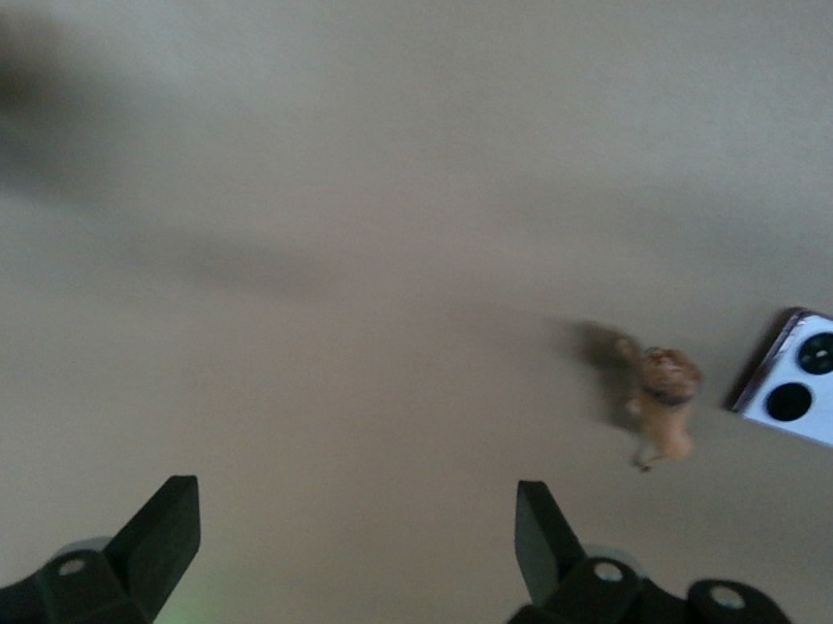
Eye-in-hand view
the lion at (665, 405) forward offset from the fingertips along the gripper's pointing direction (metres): 0.168
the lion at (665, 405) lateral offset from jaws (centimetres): right by 17.9
